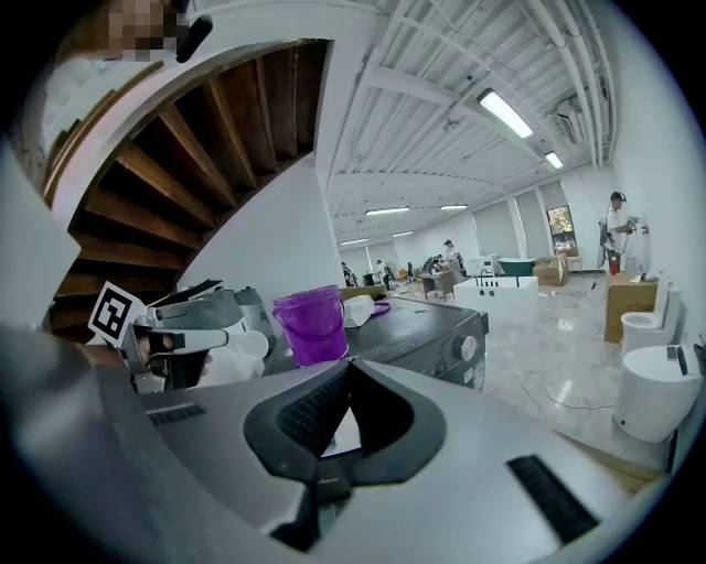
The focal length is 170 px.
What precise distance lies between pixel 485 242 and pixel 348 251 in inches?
167.60

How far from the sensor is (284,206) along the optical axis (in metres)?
1.579

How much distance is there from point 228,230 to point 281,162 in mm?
914

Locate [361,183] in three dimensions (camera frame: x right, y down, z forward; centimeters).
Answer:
(12.7, -162.0, 256.4)

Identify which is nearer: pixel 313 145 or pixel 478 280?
pixel 313 145

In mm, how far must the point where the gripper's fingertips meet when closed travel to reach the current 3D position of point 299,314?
245

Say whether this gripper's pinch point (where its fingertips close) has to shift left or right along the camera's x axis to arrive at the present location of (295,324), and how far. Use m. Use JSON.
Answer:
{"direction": "left", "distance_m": 0.116}

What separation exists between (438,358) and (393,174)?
316.4 cm

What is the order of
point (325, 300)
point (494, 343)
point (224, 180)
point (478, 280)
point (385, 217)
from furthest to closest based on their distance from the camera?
1. point (385, 217)
2. point (478, 280)
3. point (494, 343)
4. point (224, 180)
5. point (325, 300)

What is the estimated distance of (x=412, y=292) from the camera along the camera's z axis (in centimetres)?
443.3

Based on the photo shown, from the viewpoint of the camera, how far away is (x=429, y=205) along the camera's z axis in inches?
159.33

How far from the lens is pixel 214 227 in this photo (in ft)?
4.304

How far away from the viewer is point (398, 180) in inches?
107.31

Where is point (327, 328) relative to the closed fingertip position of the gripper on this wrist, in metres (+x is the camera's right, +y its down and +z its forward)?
(-0.051, 0.053, 0.243)

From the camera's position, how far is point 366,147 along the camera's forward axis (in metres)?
1.857

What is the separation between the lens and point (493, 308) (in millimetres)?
2277

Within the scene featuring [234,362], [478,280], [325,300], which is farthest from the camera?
[478,280]

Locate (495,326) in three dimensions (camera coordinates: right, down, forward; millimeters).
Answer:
(2382, 788, 2239)

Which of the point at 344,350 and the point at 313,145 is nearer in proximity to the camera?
the point at 344,350

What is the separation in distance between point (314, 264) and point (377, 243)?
3.214 metres

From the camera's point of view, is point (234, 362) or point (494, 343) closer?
point (234, 362)

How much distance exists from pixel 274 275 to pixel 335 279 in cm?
64.0

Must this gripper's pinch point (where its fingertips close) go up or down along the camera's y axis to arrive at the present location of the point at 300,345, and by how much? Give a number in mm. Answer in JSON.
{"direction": "down", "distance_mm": 91}

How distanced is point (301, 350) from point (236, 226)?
64.53 inches

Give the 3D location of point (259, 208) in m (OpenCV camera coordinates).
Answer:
(-0.951, -0.722, 1.484)

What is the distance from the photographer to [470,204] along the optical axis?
4.195 metres

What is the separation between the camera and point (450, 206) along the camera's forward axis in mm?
4029
